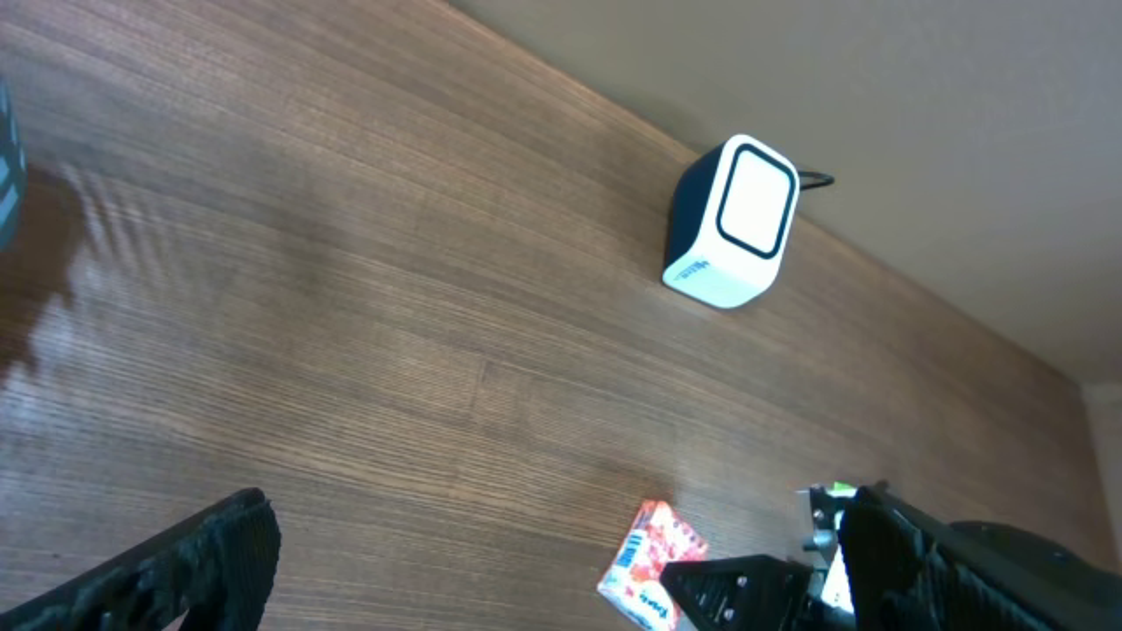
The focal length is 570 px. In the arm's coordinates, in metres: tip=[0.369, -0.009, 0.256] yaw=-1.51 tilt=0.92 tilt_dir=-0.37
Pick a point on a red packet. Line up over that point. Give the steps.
Red packet: pixel (660, 542)
Where the gripper would land: (327, 520)
Offset right in the image ≈ 0.225 m
Offset up in the image ≈ -0.013 m
Image right, in the arm's axes = (cos(yaw), sin(yaw)) = (cos(-1.51), sin(-1.51)) = (0.061, -0.998)
Image up, in the arm's axes = (-sin(yaw), cos(yaw)) = (0.998, 0.061)
Move = offset right · image right + offset up · image up = 0.225 · (0.061, -0.998) + (-0.013) · (0.998, 0.061) = (0.001, -0.225) m
Goal = tip + move = (0.369, -0.009) + (0.001, -0.225) = (0.370, -0.234) m
Length of the move = √(0.001² + (-0.225)²) = 0.225 m
Lined up to begin with (within 0.02 m)? 0.225 ≥ 0.02, so no
